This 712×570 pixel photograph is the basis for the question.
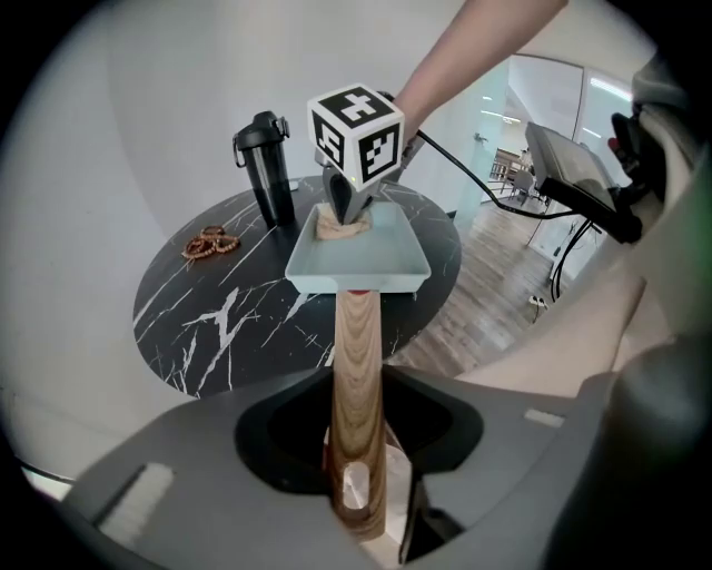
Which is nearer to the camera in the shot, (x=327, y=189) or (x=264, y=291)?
(x=264, y=291)

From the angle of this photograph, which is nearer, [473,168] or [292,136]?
[292,136]

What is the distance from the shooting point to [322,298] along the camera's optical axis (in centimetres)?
19.8

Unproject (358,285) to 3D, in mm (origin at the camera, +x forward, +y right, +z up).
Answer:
(186, 3, -1)

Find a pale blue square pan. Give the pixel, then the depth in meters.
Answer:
(354,255), 0.247 meters

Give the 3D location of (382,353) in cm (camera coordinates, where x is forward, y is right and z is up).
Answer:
(15.2, 2.5, -6.6)

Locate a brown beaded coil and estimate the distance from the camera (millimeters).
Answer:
[211,241], 287 millimeters

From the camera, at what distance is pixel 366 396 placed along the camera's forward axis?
0.287 feet

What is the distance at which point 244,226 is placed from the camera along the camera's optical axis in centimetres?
34.1

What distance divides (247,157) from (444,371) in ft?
3.533

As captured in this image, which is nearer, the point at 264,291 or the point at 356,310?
the point at 356,310

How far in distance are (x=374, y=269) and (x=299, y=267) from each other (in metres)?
0.098

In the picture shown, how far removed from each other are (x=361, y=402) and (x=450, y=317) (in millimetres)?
1072

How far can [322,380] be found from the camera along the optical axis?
0.262 ft

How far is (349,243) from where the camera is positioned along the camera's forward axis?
0.881 feet

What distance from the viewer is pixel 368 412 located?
0.082 meters

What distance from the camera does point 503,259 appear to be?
1350 mm

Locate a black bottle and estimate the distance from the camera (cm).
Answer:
(267,167), 24.1 cm

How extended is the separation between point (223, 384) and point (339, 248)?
23.1cm

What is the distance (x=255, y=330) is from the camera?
0.554 ft
